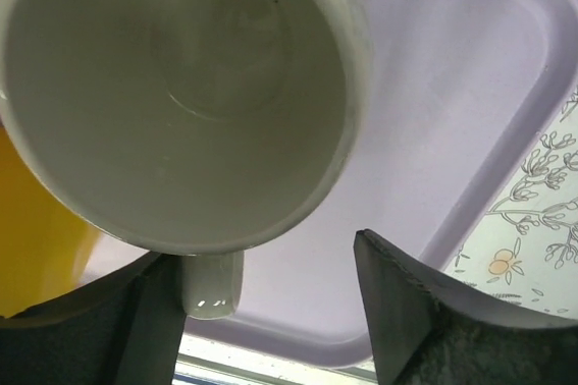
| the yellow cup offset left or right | left by 8.8 centimetres |
